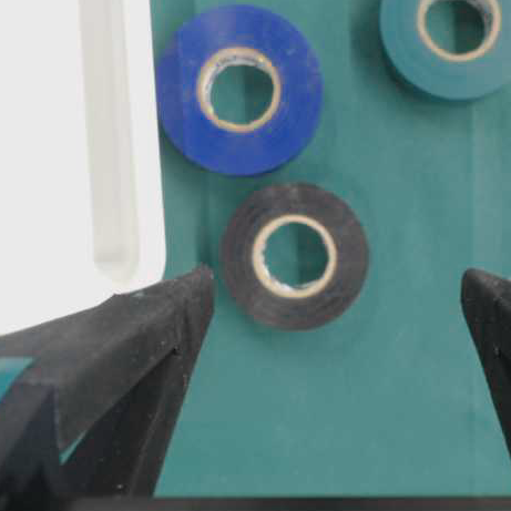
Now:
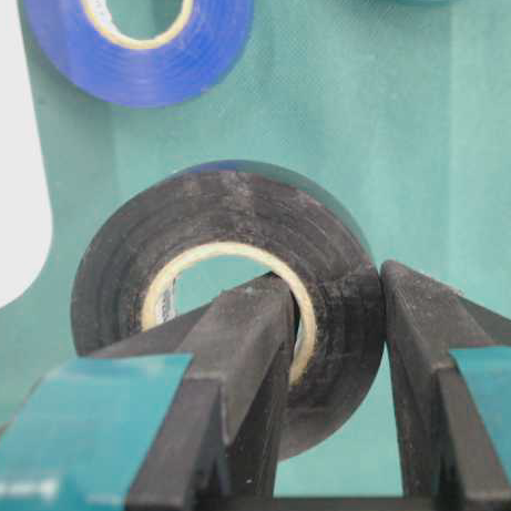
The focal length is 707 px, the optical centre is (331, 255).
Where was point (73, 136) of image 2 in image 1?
[177, 199]
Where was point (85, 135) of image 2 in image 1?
[187, 198]
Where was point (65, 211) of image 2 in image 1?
[166, 257]
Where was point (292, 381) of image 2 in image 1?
moved
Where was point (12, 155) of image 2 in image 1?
[142, 204]
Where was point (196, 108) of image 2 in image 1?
[274, 179]
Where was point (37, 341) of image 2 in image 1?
hidden
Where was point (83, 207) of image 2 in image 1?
[181, 255]
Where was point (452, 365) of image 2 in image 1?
on the gripper
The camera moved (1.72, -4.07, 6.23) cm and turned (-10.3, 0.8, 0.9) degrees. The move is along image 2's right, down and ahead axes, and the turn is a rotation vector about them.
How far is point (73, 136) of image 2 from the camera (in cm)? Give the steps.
Match in image 1: (177, 199)
Lens distortion: small
Corrected for the turn = (177, 199) rotated by (10.3, -0.8, -0.9) degrees = (160, 70)
Parallax in x = 160 - 73 = 87 px
Pixels from centre = 160 - 331 = -171 px
Depth = (focal length × move right - pixels from centre × move ahead) / parallax = (707 × 1.72 - (-171) × 6.23) / 87 = (1216.04 - (-1065.33)) / 87 = 2281.37 / 87 = 26.2 cm
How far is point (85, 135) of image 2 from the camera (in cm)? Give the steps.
Match in image 1: (187, 198)
Lens distortion: small
Corrected for the turn = (187, 198) rotated by (10.3, -0.8, -0.9) degrees = (170, 69)
Parallax in x = 170 - 85 = 85 px
Pixels from centre = 170 - 331 = -161 px
Depth = (focal length × move right - pixels from centre × move ahead) / parallax = (707 × 1.72 - (-161) × 6.23) / 85 = (1216.04 - (-1003.03)) / 85 = 2219.07 / 85 = 26.1 cm
